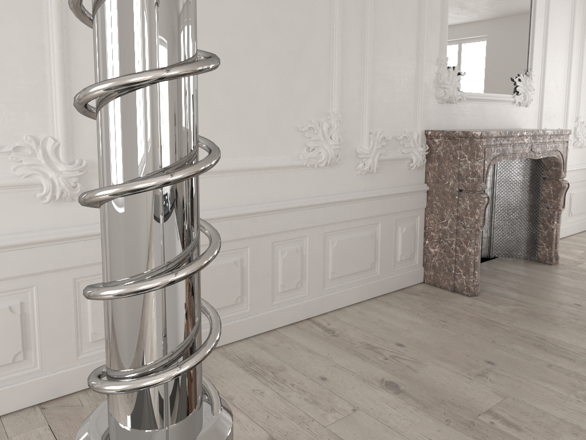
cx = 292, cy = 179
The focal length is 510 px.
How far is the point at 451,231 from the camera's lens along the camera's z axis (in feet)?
12.7

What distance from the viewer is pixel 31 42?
2.19 meters

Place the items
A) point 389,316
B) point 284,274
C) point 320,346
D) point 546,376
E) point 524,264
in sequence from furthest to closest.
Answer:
point 524,264, point 389,316, point 284,274, point 320,346, point 546,376

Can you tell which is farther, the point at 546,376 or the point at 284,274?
the point at 284,274

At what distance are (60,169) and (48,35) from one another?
592 millimetres

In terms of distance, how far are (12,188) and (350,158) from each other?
6.82ft

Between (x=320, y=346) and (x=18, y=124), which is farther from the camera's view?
(x=320, y=346)

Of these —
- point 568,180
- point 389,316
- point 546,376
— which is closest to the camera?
point 546,376

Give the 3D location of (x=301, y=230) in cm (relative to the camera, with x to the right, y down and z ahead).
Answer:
(6, 33, 326)

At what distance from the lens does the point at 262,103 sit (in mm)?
2984

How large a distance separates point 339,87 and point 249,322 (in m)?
1.59

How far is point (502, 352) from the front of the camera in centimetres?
291

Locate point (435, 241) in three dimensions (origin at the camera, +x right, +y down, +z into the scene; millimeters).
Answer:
(1130, 490, 4003)

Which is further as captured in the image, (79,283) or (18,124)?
(79,283)

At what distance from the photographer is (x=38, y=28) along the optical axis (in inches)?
86.8

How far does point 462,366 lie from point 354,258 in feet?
3.54

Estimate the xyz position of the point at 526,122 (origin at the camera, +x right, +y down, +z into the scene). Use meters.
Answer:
(2.30, -0.56, 4.99)

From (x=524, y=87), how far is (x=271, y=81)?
2.98m

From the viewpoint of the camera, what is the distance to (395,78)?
371cm

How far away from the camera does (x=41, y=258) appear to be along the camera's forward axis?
7.48 ft

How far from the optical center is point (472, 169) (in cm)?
371

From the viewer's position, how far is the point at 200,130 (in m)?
2.74

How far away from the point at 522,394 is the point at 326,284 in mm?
1378
